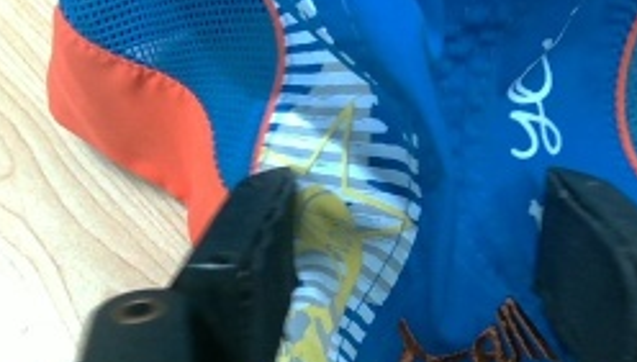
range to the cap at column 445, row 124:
3.0 inches
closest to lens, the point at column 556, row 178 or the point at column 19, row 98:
the point at column 556, row 178
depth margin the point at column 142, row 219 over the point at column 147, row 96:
1.1 inches
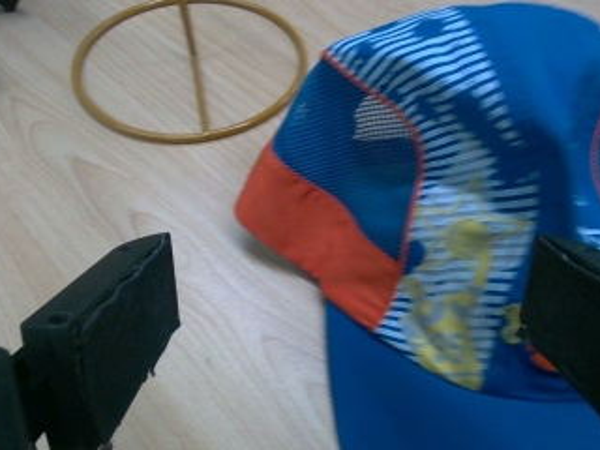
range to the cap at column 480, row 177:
5.4 inches
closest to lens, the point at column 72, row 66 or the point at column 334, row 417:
the point at column 334, row 417
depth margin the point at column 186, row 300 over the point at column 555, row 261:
4.4 inches
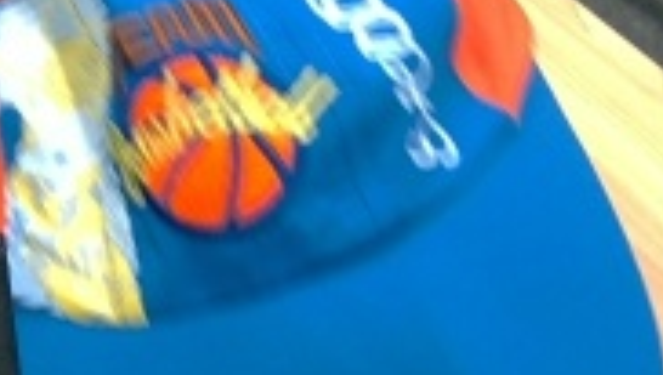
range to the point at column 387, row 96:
6.2 inches
